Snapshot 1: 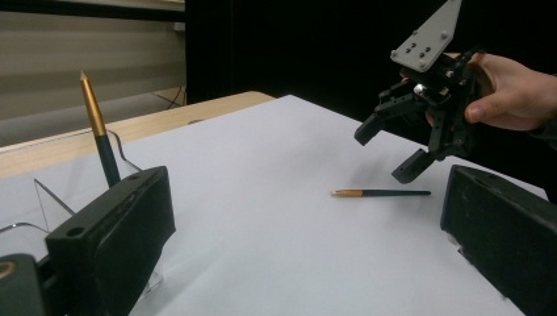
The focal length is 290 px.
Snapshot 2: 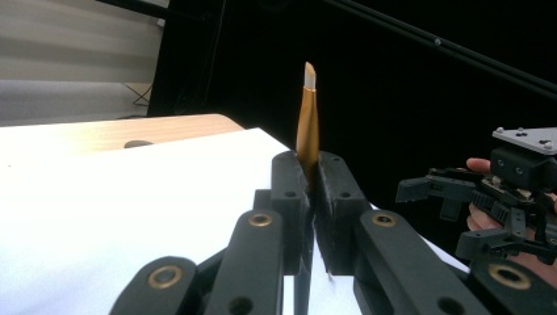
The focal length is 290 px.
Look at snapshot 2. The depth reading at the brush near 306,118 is 0.096 meters.
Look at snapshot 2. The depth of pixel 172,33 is 1.191 meters.
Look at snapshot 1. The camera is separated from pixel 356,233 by 0.295 meters.
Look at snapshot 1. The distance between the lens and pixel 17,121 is 1.299 meters.
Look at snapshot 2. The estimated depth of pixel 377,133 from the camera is 1.106 meters.
